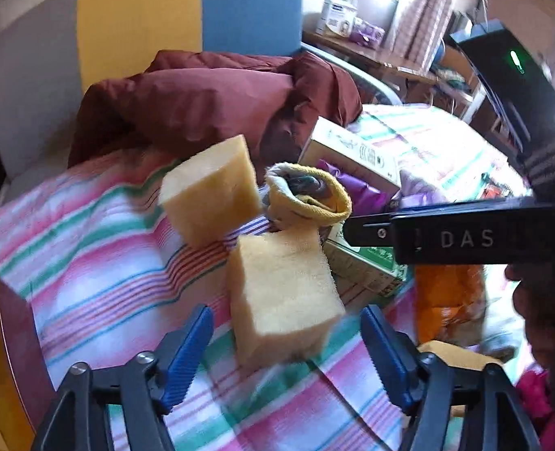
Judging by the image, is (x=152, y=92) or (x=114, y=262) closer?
(x=114, y=262)

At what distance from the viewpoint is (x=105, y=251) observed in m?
0.180

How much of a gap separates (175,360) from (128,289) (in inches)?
4.88

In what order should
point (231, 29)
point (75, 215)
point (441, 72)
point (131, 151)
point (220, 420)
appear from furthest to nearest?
point (441, 72), point (231, 29), point (131, 151), point (75, 215), point (220, 420)

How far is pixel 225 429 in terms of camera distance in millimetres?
120

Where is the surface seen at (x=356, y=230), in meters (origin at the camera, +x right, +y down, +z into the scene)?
(0.053, 0.003, 0.163)

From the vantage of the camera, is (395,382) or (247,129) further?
(247,129)

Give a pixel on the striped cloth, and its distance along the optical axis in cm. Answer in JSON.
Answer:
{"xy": [101, 280], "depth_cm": 16.3}

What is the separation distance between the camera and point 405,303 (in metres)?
0.193

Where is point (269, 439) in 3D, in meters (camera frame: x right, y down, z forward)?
(-0.007, 0.138, 0.119)

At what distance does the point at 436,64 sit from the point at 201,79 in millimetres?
1745

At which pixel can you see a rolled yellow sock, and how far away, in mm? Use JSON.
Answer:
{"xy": [307, 197], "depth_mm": 178}

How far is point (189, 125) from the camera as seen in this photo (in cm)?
22.2

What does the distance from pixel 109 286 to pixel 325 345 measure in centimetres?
17.3

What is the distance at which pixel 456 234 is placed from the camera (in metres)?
0.085

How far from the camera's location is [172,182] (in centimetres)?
16.5

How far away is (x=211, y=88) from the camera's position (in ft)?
0.751

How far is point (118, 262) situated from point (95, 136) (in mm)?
224

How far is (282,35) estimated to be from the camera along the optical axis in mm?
679
